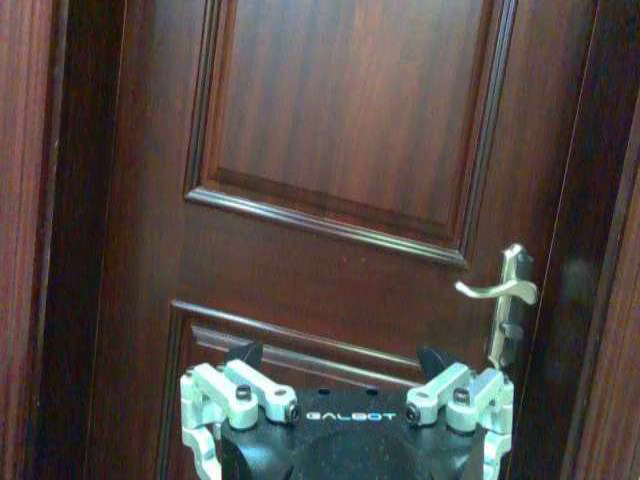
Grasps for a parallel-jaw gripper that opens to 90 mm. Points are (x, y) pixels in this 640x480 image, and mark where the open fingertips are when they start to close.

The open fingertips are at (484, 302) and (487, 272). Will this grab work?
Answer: Yes

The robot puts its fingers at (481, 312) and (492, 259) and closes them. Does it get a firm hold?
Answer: Yes

